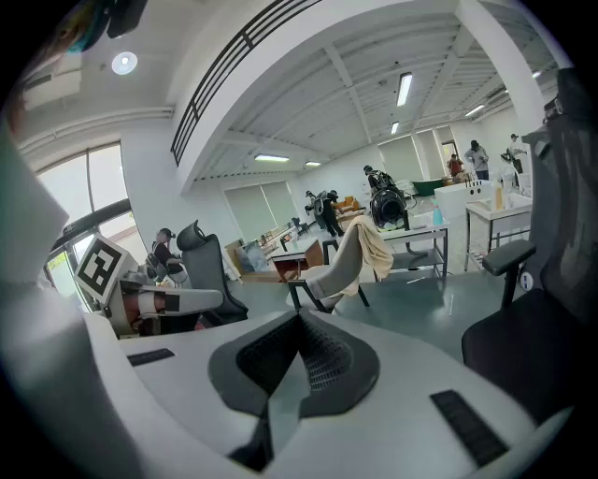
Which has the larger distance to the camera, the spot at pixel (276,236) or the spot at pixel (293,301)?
The spot at pixel (276,236).
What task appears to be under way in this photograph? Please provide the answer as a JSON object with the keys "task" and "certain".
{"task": "unclear; the gripper is not visibly holding an object, and several people are present in a workspace", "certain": false}
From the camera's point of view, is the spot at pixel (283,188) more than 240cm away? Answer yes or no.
Yes.
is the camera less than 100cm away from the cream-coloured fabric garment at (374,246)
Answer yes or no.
Yes.
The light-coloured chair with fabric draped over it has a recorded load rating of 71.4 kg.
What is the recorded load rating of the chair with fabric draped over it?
The recorded load rating of that chair is 71.4 kg.
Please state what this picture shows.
The picture is a wide-angle view from a gripper in a bright, white-walled workspace containing office chairs, tables and several people.
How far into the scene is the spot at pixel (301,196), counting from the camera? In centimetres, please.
684cm.
